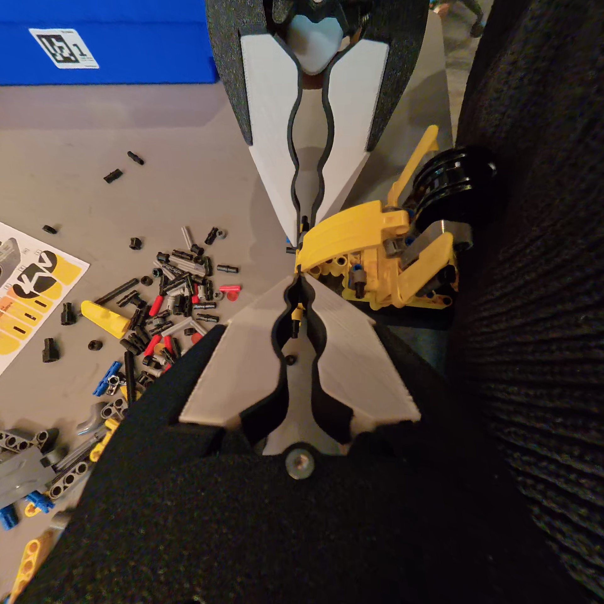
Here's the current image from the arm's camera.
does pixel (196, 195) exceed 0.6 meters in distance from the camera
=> No.
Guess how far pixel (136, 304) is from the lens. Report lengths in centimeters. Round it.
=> That's 19 centimeters.
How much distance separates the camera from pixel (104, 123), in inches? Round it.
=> Looks like 10 inches.
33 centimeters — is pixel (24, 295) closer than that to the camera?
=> Yes.
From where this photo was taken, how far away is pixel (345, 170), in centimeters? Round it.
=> Around 14 centimeters.
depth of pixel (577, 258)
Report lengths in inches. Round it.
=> Depth: 3 inches.
